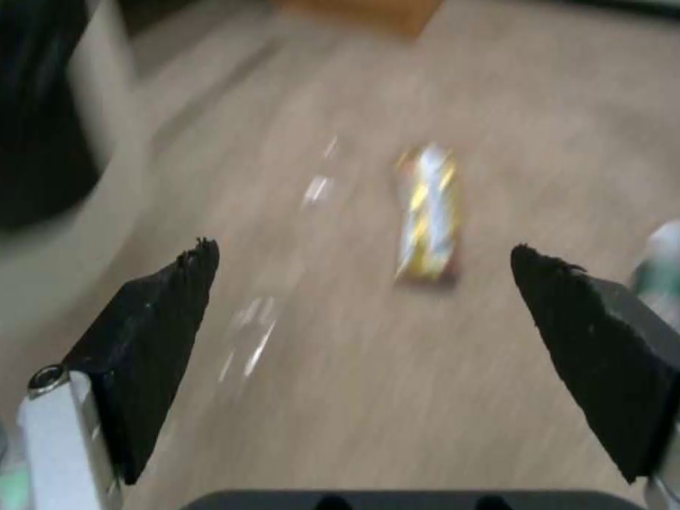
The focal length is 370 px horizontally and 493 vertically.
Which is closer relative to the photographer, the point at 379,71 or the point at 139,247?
the point at 139,247

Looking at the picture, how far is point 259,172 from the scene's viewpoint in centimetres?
54.3

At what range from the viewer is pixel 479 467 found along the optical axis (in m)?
0.32

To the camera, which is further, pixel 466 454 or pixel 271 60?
pixel 271 60

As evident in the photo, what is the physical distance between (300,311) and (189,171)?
26.6cm

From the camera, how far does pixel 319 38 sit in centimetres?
79.1

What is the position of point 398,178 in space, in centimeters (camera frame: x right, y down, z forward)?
(8.7, -8.5, 53.9)

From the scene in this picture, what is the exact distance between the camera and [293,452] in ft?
1.09

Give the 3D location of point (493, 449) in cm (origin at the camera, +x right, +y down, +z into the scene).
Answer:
(14.0, 13.4, 33.1)

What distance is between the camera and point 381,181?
21.04 inches

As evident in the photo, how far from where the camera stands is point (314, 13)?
33.93 inches

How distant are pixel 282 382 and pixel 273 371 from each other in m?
0.01

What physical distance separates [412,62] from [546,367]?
52.8 cm

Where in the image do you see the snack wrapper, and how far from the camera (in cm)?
(429,212), 50.1 cm

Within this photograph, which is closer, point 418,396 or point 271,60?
point 418,396

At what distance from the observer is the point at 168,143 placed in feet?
1.91

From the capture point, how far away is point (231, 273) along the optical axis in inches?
17.41

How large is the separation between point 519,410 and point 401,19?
684 millimetres
